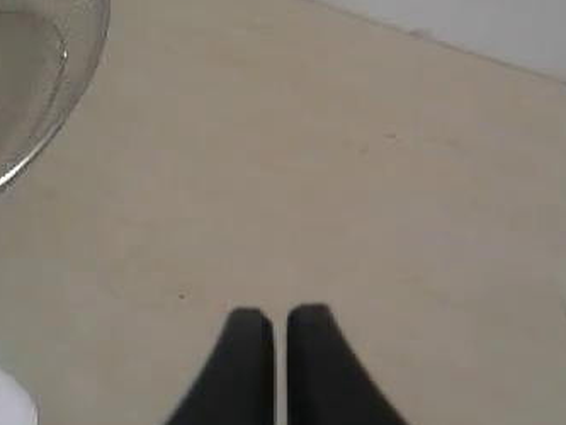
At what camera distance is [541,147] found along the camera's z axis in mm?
682

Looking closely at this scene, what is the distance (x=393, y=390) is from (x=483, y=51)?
321 millimetres

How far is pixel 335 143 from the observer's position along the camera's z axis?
68.3 cm

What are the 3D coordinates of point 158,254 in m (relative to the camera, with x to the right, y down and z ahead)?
(-0.091, 0.030, 0.622)

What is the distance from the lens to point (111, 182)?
2.157 feet

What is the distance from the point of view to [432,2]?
0.709 m

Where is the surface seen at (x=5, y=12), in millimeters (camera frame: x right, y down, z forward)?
(-249, -180, 744)

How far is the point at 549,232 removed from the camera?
636 mm

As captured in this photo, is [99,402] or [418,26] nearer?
[99,402]

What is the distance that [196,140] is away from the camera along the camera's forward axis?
68.3 cm

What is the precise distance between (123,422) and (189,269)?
117mm

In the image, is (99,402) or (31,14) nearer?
(99,402)

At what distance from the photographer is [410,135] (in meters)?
0.689

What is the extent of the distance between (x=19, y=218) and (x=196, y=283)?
0.476ft

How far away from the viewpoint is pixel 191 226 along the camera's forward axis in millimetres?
636

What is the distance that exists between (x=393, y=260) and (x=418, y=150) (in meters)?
0.108

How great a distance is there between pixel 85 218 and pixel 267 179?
0.468 ft

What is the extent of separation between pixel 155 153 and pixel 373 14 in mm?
240

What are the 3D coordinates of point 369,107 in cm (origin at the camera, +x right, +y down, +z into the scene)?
(7.4, -8.9, 70.6)

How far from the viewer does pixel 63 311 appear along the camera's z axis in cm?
59.1

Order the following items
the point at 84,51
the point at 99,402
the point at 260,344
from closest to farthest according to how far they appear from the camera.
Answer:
the point at 260,344
the point at 99,402
the point at 84,51

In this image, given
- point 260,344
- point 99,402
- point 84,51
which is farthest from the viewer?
point 84,51

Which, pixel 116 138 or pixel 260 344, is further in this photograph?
pixel 116 138
